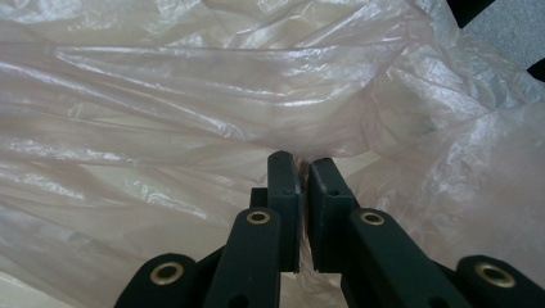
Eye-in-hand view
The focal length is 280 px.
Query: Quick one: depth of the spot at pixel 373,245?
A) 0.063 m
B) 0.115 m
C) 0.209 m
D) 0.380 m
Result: A
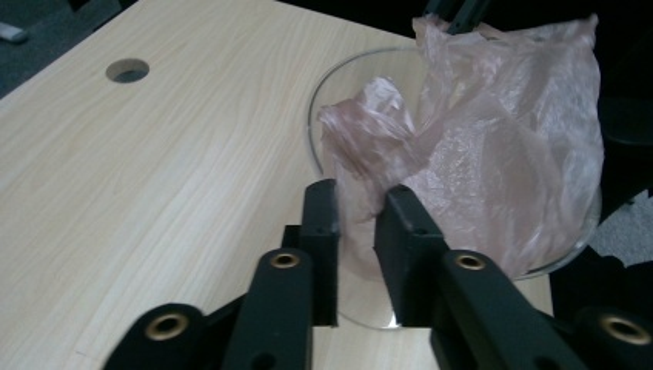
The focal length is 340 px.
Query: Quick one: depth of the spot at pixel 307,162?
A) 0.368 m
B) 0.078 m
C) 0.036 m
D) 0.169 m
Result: A
